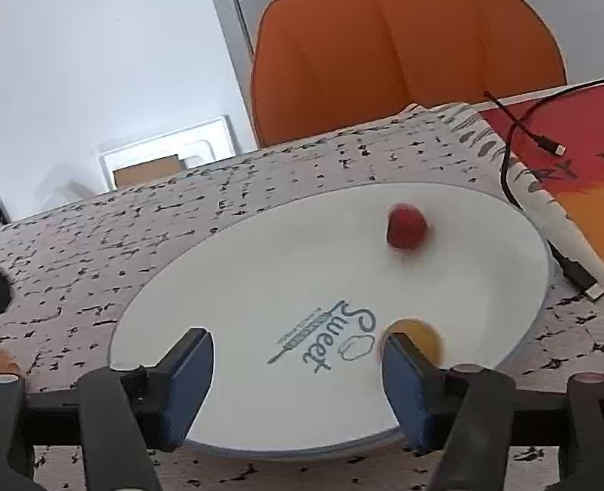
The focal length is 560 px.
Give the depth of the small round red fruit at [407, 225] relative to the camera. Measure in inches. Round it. 12in
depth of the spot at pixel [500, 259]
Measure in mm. 252mm
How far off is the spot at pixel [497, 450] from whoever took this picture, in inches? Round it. 3in
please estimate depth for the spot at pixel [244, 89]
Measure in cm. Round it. 176cm
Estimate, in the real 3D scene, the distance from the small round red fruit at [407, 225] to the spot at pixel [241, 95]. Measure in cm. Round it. 156cm
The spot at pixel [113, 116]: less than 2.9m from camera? Yes
